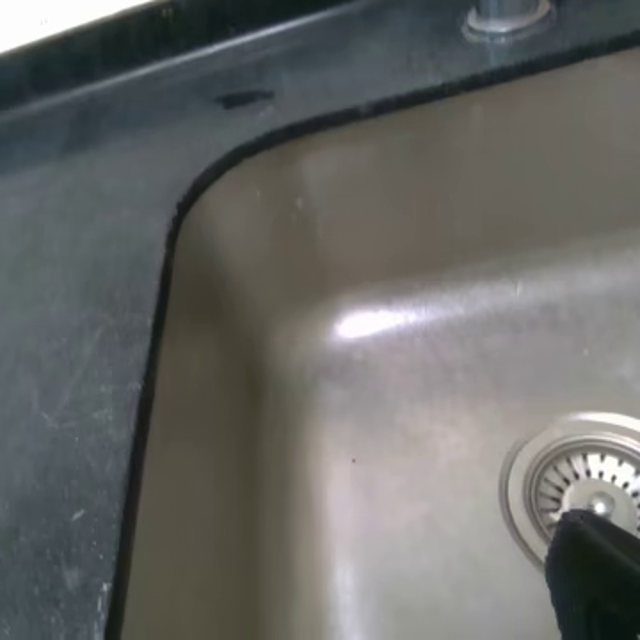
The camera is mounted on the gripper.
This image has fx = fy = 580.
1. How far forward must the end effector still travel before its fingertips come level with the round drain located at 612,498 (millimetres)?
208
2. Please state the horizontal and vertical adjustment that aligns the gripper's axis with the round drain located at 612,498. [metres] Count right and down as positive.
0.220, 0.204
